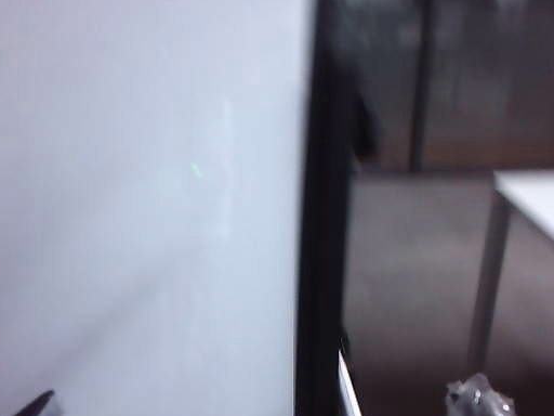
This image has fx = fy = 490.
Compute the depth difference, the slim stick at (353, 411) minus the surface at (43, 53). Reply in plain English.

Behind the surface at (43, 53), at a greater camera distance, sits the slim stick at (353, 411), by 122 mm.

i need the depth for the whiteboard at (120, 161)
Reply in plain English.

Measured from the camera, the whiteboard at (120, 161) is 357 mm away.

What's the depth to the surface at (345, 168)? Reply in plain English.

The surface at (345, 168) lies at roughly 372 mm from the camera.

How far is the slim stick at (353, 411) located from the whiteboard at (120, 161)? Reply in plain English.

distance from the slim stick at (353, 411) to the whiteboard at (120, 161) is roughly 299 mm

